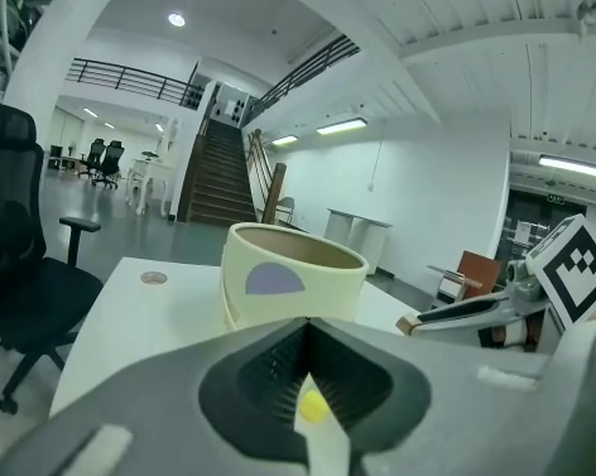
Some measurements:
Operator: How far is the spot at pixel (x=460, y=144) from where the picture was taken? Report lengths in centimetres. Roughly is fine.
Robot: It's 181 cm away.
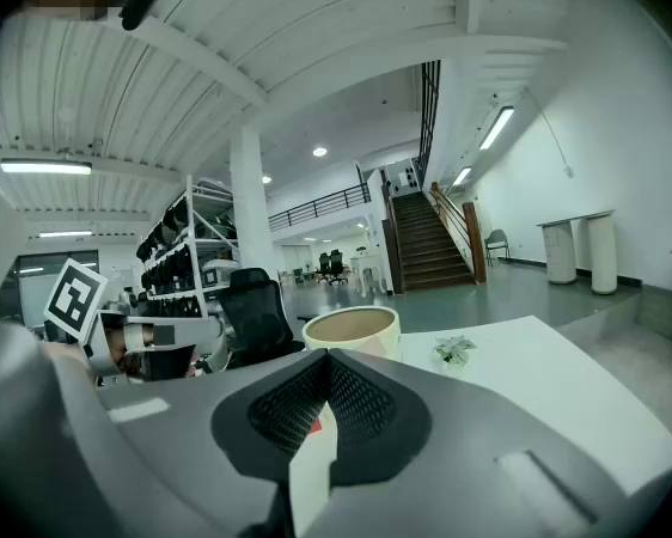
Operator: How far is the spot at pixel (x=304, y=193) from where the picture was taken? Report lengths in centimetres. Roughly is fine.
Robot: It's 684 cm away.
